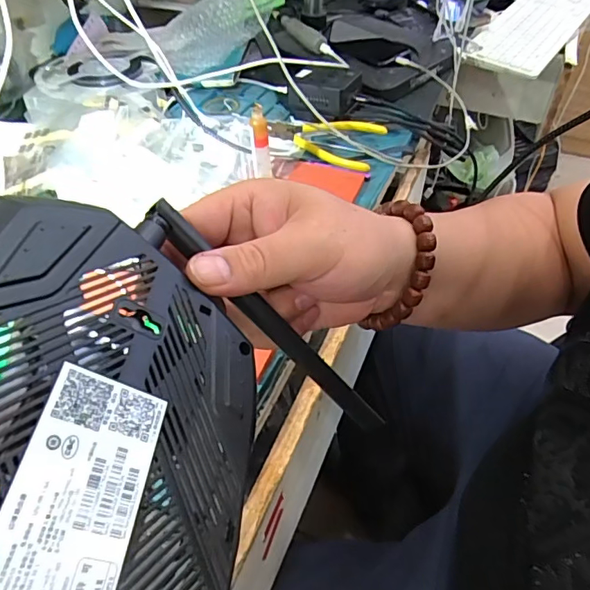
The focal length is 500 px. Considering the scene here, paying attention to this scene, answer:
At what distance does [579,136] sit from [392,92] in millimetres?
1477

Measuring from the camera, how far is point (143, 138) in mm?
563

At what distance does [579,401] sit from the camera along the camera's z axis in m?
0.31

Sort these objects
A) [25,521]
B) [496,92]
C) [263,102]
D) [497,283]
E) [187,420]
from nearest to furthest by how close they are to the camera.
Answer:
[25,521]
[187,420]
[497,283]
[263,102]
[496,92]

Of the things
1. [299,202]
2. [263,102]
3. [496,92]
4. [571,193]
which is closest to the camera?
[299,202]

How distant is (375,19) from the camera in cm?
84.7

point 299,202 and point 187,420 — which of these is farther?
point 299,202

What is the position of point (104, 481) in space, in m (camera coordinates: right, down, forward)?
(-0.062, 0.060, 0.166)

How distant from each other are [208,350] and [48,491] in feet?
0.26

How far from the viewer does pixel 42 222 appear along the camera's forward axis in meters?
0.18

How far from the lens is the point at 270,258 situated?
230mm

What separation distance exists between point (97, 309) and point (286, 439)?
247 millimetres

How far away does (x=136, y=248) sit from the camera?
20.6cm

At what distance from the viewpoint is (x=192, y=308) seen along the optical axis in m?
0.22

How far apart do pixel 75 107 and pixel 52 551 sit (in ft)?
1.93

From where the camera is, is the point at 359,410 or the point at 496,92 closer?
the point at 359,410

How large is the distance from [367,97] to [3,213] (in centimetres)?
54.8

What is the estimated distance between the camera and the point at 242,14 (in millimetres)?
805

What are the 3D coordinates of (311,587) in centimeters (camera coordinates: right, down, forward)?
(1.6, 27.1, 47.6)

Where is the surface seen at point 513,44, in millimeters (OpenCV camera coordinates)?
(378, -435, 836)

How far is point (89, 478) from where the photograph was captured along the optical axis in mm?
164

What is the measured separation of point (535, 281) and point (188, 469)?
30.0cm

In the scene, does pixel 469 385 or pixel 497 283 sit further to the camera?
pixel 469 385
